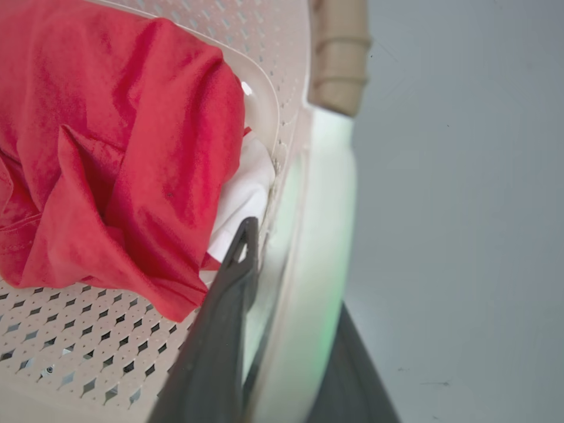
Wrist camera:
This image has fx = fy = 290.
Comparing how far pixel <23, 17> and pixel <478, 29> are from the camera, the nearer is pixel <23, 17>.
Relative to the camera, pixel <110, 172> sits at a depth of 187 mm.
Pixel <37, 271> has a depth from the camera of 188 mm.
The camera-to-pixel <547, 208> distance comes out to 403 mm.
